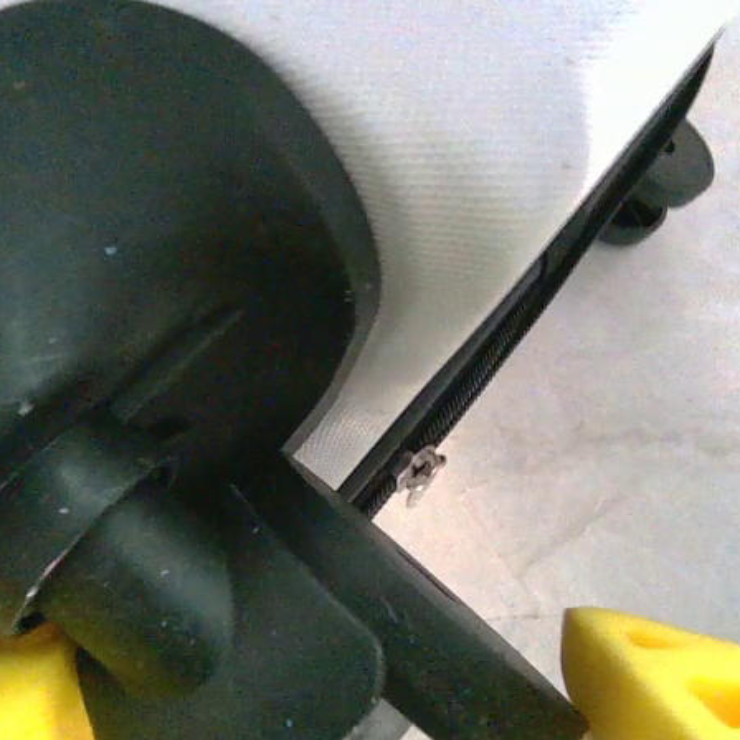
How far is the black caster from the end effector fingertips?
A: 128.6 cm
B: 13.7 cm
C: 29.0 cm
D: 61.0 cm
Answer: C
